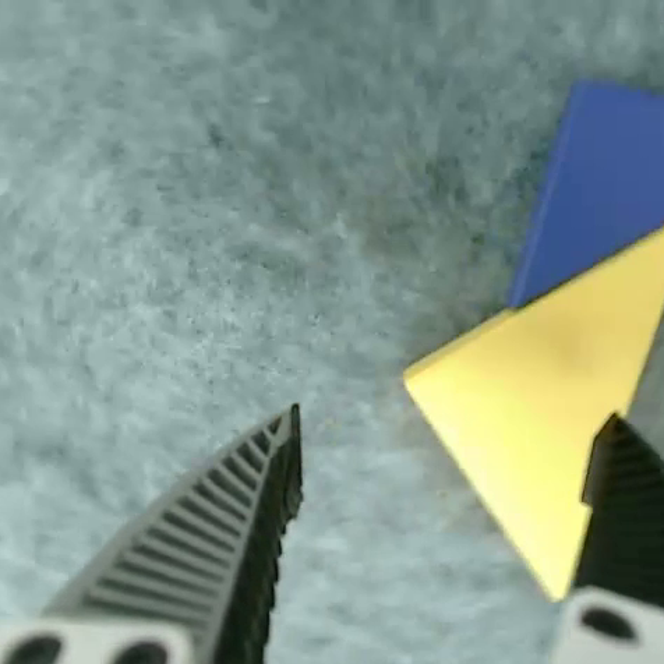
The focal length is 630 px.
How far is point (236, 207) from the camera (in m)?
0.156
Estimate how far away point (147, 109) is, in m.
0.153
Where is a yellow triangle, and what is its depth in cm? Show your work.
Position in the image: (516, 396)
Edge pixels: (446, 346), (627, 408)
Span in the image = √((627 − 446)² + (408 − 346)²) = 191 px
Actual span ≈ 4.4 cm
Distance = focal length × actual span / span in the image = 630 × 4.4 / 191 = 14.5 cm
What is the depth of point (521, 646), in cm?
17.4
